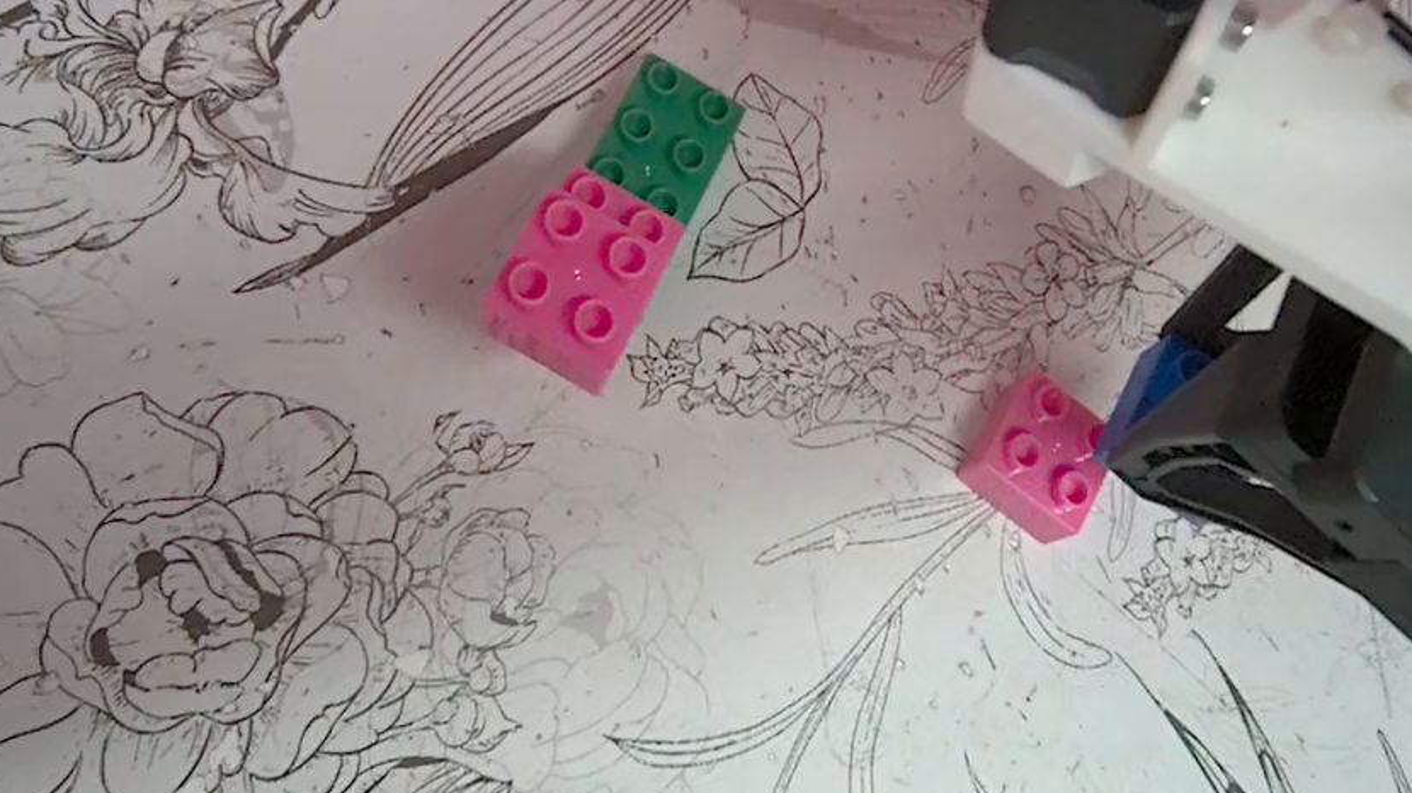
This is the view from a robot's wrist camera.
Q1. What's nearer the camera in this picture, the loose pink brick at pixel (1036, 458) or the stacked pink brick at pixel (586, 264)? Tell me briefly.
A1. Going with the stacked pink brick.

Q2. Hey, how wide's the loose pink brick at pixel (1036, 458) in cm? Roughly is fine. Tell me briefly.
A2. Maybe 4 cm.

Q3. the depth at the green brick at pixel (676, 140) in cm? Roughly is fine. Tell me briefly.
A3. Somewhere near 31 cm.

